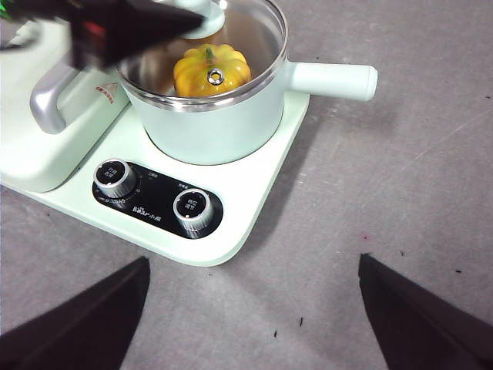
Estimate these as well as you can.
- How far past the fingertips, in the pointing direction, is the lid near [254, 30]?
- roughly 26.9 cm
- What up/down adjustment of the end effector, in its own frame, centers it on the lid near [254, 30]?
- up: 8.9 cm
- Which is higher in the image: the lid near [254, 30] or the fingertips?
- the lid near [254, 30]
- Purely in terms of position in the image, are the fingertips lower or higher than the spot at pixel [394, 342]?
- higher
